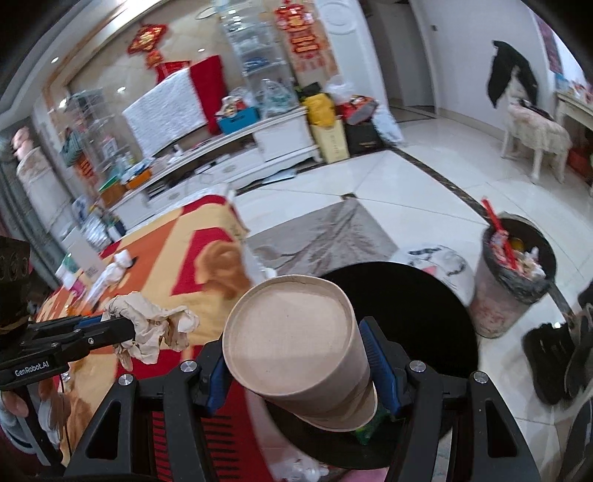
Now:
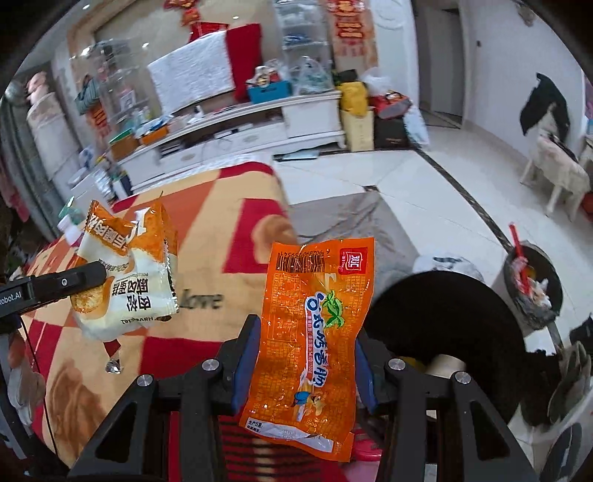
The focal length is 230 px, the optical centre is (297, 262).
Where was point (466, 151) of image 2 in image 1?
[442, 139]
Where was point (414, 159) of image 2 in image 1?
[390, 158]
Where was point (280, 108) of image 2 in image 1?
[251, 135]
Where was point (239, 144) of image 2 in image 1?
[220, 175]
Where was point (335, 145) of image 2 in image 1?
[311, 160]
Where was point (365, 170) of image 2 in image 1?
[343, 179]
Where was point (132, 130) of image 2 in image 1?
[118, 177]
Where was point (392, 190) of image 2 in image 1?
[370, 194]
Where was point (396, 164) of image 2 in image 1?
[372, 167]
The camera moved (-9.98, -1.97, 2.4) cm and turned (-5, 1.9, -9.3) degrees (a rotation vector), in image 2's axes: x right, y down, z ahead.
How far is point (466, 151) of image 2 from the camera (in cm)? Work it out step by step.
Match in image 1: (442, 139)
Lens distortion: too large to triangulate
Estimated depth ≈ 151.4 cm
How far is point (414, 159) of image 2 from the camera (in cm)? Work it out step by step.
Match in image 1: (390, 158)
Lens distortion: too large to triangulate
Estimated depth ≈ 143.3 cm
